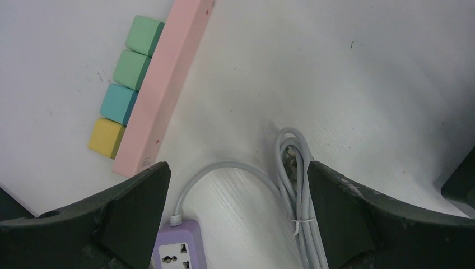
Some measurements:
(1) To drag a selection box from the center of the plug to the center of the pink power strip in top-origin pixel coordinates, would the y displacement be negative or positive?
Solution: Negative.
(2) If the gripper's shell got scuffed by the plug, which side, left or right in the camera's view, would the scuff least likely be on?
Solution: Right.
